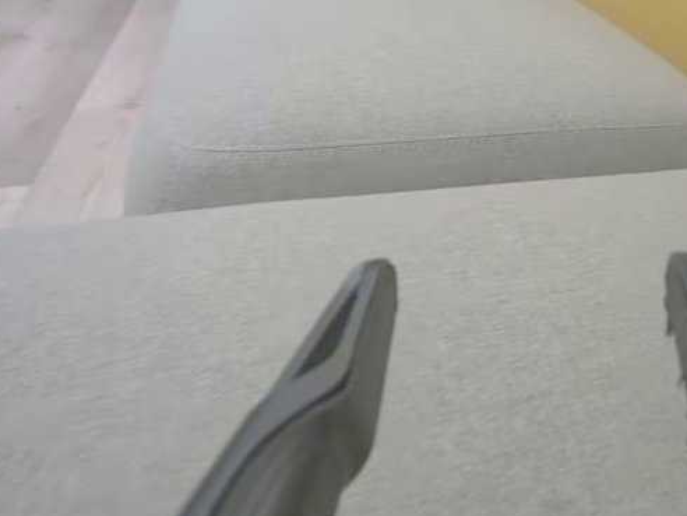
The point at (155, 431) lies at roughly 10.2 inches from the camera.
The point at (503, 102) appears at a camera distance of 23.2 inches.
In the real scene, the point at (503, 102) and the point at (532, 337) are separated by 14.2 inches, point to point.
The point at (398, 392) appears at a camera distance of 10.3 inches.
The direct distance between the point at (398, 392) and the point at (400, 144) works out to 13.3 inches.
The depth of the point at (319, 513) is 3.1 inches.
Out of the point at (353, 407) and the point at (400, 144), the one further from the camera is the point at (400, 144).
